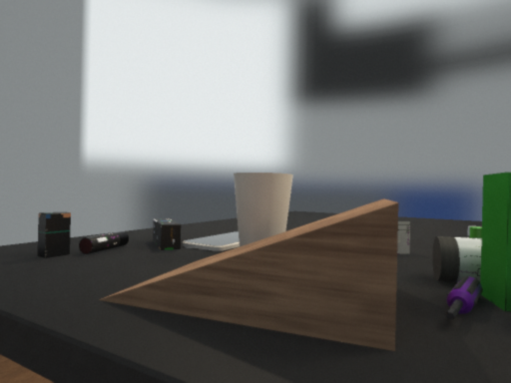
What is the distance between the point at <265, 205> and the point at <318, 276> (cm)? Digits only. 18.2
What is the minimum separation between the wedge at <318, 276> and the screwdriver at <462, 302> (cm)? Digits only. 3.3
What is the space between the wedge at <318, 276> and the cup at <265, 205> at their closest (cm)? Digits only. 1.8
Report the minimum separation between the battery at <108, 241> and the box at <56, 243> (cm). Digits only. 1.0
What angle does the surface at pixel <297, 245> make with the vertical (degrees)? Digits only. 0
